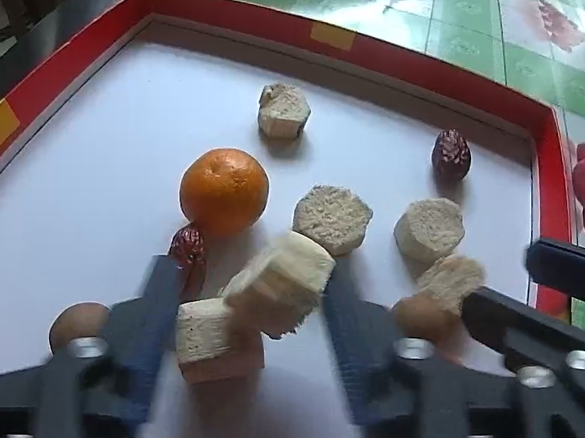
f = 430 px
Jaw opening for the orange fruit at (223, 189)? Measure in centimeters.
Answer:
3.2 centimeters.
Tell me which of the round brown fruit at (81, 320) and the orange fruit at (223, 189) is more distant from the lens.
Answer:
The orange fruit.
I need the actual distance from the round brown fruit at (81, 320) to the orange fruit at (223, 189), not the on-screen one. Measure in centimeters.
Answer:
6.7 centimeters.
